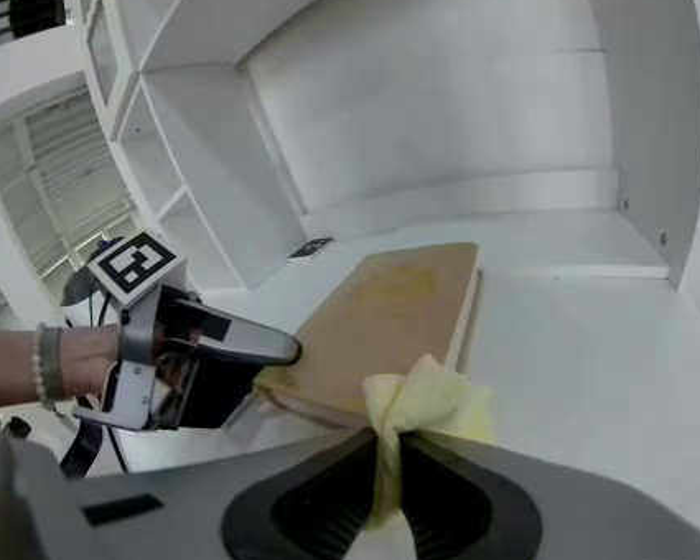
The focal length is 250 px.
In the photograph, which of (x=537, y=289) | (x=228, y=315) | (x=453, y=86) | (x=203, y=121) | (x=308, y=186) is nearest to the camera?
(x=228, y=315)

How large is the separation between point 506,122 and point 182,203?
0.684 meters

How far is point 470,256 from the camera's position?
23.5 cm

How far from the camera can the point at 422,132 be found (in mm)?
428

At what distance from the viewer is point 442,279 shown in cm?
21.7

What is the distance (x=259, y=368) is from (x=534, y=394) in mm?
223

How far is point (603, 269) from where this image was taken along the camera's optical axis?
0.186m

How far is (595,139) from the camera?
264 mm

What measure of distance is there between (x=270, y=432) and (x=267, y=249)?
18.02 inches

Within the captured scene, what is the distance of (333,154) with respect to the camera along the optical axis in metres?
0.554

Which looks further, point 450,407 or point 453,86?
point 453,86

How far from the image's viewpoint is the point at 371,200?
0.534m

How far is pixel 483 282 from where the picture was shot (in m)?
0.258

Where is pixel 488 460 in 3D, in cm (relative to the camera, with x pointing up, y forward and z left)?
(-5.7, 5.9, -4.3)

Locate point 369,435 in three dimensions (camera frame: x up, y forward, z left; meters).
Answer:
(-0.065, 0.092, -0.007)

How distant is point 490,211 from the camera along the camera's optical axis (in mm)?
408

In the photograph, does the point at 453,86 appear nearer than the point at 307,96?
Yes

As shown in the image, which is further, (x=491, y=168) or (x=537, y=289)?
(x=491, y=168)

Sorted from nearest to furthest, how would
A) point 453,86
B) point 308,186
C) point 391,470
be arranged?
1. point 391,470
2. point 453,86
3. point 308,186

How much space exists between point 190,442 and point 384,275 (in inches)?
11.08

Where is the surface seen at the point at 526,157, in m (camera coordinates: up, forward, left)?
(0.224, 0.348, -0.294)

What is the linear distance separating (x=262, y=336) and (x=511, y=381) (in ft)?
0.634

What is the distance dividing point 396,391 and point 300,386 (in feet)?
0.309
